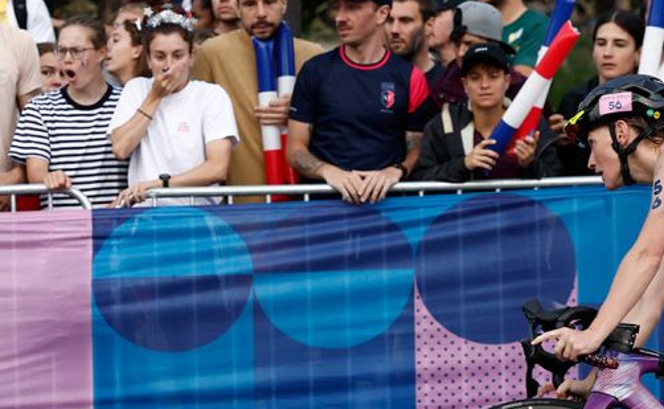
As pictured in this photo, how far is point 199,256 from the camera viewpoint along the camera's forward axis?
1075cm

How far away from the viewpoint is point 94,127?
11.0 m

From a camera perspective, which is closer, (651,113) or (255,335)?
(651,113)

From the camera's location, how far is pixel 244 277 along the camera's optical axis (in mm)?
10756

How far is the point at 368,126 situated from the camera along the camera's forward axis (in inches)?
430

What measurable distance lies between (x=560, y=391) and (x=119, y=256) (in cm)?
378

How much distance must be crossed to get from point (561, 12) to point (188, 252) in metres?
1.98

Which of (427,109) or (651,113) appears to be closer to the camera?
(651,113)

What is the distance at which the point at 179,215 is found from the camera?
10760 mm

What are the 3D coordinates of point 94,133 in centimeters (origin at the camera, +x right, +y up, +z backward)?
(-110, 33, -1105)

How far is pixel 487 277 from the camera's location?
35.2ft

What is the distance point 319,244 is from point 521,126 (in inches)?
41.2

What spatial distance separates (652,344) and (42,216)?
9.13ft

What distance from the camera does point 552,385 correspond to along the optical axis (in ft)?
24.9

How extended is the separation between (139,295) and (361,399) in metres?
1.11

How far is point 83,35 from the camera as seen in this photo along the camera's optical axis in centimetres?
1102

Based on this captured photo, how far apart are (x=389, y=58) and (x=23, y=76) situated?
1.90 m

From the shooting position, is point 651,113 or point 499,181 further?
point 499,181

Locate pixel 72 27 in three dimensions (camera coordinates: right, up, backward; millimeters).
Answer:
(-1208, 825, -11044)

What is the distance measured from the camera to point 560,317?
730cm

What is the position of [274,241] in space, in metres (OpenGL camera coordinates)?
(-0.26, -0.17, -10.75)
